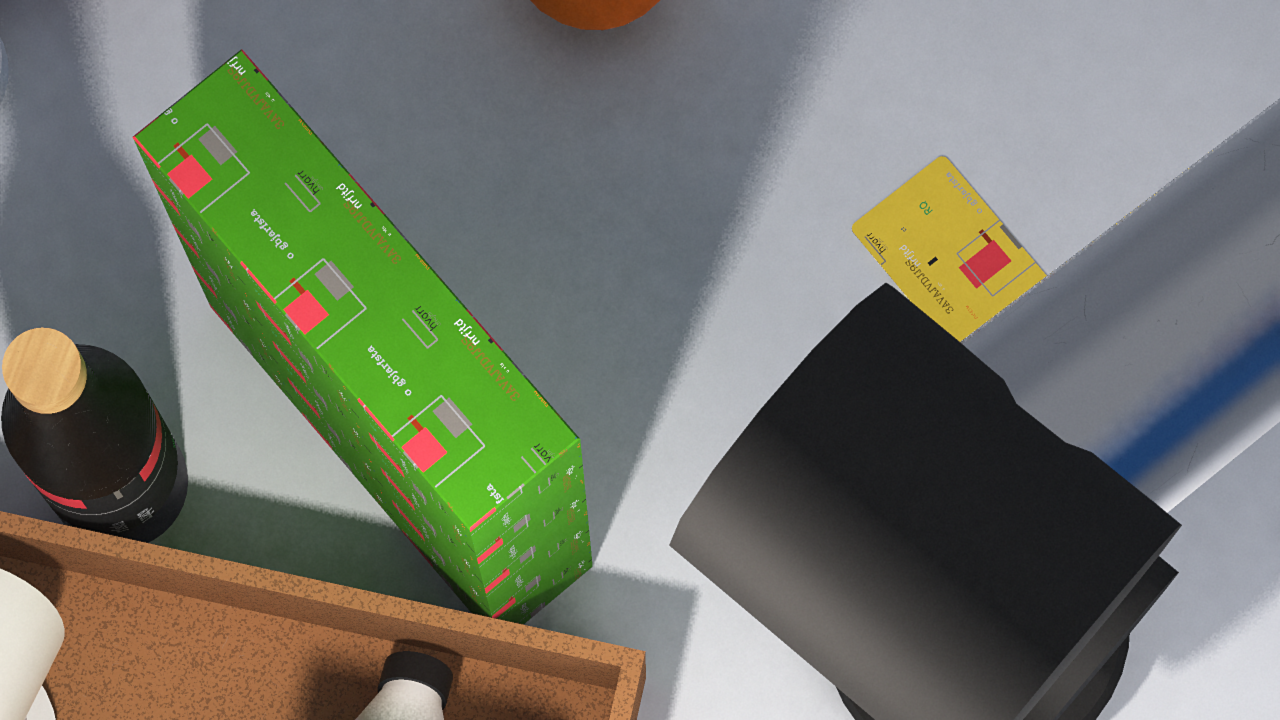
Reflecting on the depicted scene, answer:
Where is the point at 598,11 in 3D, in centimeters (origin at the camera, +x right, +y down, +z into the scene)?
(-1.8, -15.2, 179.0)

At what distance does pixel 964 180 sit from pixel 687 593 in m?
0.222

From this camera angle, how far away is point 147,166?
1.578 meters

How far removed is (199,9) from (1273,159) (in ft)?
2.470

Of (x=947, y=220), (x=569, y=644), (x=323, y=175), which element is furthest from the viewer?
(x=947, y=220)

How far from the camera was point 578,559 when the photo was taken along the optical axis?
5.711 ft

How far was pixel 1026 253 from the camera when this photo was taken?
1814 millimetres

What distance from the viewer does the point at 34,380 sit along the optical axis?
5.143ft

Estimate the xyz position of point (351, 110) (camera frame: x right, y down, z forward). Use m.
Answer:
(-0.128, -0.111, 1.831)

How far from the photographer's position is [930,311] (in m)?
1.808

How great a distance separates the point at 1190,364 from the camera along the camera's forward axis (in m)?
1.163

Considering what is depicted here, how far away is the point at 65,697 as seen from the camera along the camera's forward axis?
1.770 metres

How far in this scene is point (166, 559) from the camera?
1710 mm

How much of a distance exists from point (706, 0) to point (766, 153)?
0.076 m

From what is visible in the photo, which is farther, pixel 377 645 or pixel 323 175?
pixel 377 645

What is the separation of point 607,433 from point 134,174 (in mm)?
241

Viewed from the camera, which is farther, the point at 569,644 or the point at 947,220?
the point at 947,220
